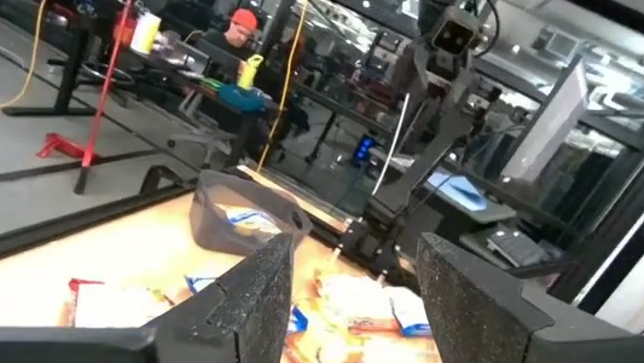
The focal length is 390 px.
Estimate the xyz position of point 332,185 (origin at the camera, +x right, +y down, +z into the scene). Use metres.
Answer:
(0.099, 0.039, 3.621)

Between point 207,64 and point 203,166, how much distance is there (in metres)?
0.95

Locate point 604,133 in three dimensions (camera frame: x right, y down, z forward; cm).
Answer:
(238.1, -40.2, 328.5)

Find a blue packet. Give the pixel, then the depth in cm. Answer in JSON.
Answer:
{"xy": [244, 214], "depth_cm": 68.3}

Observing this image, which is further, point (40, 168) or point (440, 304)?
point (40, 168)

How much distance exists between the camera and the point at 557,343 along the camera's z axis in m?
0.05

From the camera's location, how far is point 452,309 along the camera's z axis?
83 mm

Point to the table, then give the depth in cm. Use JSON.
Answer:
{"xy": [157, 269], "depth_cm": 53.0}

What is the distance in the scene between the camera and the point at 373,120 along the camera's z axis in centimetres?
348.9

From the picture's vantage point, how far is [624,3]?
281.6 centimetres

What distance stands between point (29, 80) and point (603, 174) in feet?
15.27

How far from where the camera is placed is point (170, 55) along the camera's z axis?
219.1 centimetres

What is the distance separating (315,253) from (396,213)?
0.602ft

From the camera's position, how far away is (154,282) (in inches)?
19.88

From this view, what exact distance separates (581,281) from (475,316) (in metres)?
0.82

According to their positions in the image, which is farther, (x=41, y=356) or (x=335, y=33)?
(x=335, y=33)

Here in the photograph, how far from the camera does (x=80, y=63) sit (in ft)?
8.45

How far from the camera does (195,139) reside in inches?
117.65

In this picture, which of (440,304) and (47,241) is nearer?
(440,304)
